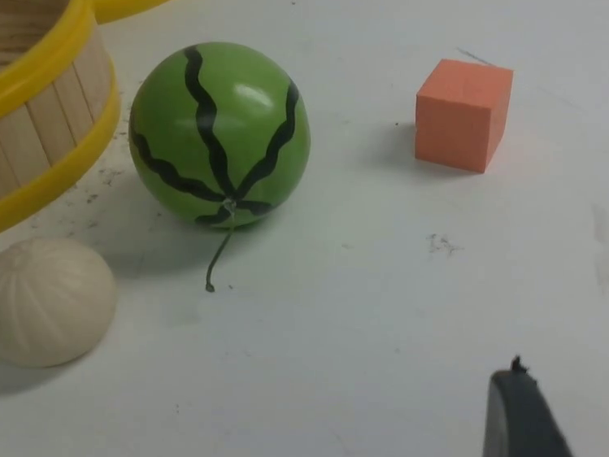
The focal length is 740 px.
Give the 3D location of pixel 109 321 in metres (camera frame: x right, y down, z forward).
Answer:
(-0.074, 0.035, 0.279)

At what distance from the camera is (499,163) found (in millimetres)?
338

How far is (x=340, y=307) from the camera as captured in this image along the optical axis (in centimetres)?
28.3

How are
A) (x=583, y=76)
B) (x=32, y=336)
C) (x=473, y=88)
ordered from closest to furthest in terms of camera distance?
(x=32, y=336), (x=473, y=88), (x=583, y=76)

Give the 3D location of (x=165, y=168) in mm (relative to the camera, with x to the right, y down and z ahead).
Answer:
(-53, -23, 283)

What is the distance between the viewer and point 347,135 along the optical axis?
0.366 m

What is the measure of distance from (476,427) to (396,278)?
0.236ft

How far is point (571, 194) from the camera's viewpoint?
31.8cm

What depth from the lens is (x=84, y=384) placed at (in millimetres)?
268

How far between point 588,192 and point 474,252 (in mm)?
62

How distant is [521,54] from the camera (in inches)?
15.93

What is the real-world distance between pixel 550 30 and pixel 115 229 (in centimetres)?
26.5

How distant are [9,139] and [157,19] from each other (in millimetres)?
189

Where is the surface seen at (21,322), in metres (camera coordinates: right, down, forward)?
(-0.098, 0.033, 0.256)

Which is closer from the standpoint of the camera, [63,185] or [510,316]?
[510,316]

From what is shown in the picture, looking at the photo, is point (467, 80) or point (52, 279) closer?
point (52, 279)

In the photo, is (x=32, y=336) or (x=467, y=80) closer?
(x=32, y=336)

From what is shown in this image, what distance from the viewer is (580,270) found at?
285 mm

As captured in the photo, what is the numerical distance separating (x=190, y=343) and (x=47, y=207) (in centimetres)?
11.6

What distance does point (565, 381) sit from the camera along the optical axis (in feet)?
0.818

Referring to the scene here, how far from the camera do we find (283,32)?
45.0 cm

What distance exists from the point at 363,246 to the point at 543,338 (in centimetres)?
8.2

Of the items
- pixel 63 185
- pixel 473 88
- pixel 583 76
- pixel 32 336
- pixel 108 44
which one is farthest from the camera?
pixel 108 44
